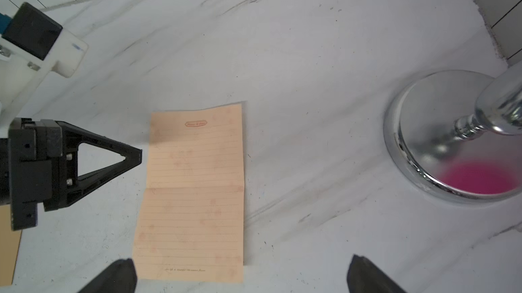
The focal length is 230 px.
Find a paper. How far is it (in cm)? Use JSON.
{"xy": [188, 239], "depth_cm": 29.0}
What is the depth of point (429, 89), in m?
0.278
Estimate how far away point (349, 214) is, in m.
0.267
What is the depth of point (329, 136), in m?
0.301
